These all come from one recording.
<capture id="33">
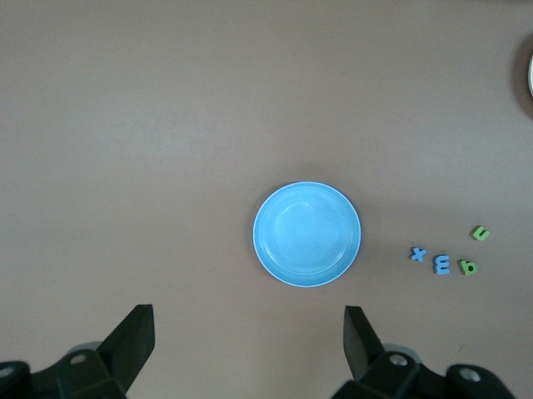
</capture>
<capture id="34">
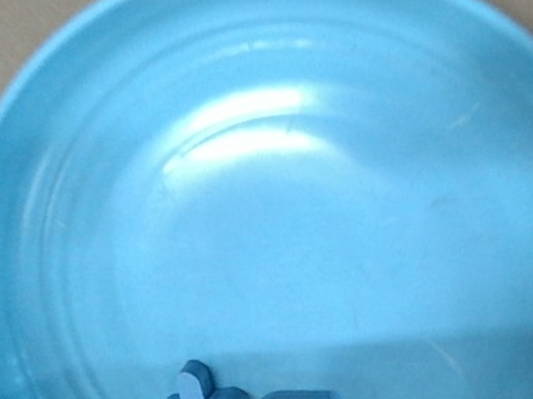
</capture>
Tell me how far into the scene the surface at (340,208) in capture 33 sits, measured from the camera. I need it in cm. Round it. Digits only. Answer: 61
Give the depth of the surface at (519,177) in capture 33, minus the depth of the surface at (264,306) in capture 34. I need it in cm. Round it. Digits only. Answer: 42
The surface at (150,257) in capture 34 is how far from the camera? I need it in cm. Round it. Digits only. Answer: 20
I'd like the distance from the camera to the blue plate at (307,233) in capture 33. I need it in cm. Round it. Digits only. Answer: 62
